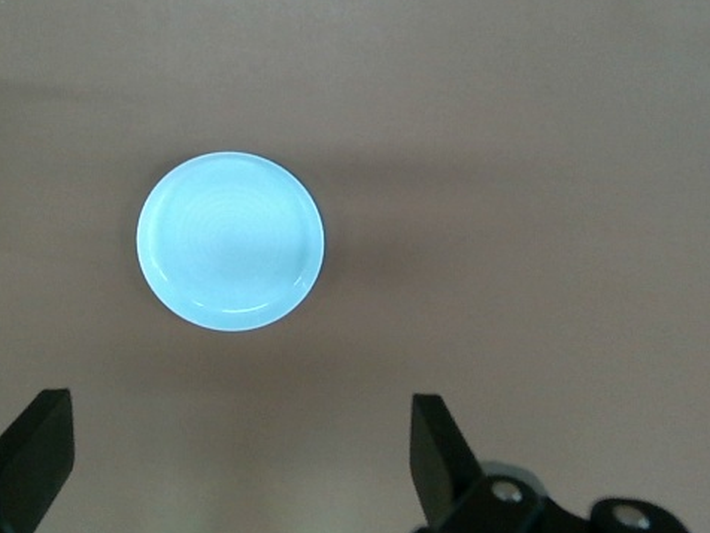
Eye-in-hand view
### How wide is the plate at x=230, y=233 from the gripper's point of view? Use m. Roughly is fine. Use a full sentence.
The span of the plate at x=230, y=233 from edge to edge is 0.19 metres.

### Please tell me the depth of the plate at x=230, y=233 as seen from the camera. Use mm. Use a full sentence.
The camera sees the plate at x=230, y=233 at a depth of 585 millimetres.

